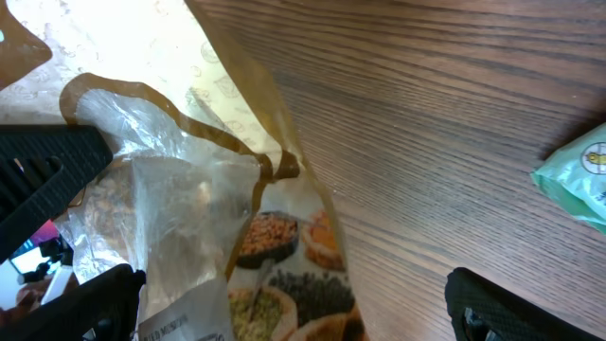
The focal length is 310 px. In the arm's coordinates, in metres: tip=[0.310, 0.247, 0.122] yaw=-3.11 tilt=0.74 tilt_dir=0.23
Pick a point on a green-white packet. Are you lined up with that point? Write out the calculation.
Green-white packet: at (569, 179)
Where the gripper would land if lowered straight down: (452, 141)
Offset right in the picture ~ 0.054 m
Offset up in the picture ~ 0.008 m (measured parallel to the ground, though from here the point appears below the landing spot)
Picture right, in the arm's axes = (cos(yaw), sin(yaw)) = (cos(-3.11), sin(-3.11)) = (-1.000, -0.032)
Picture up, in the arm's axes = (-sin(yaw), cos(yaw)) = (0.032, -1.000)
Move = offset right * picture right + offset up * picture up = 0.054 * (-1.000, -0.032) + 0.008 * (0.032, -1.000) = (-0.054, -0.010) m
Target = tip + move = (0.310, 0.247) + (-0.054, -0.010) = (0.256, 0.237) m
Distance to move = sqrt((-0.054)**2 + (-0.010)**2) = 0.055 m
Lined up (within 0.02 m)? 0.055 >= 0.02, so no
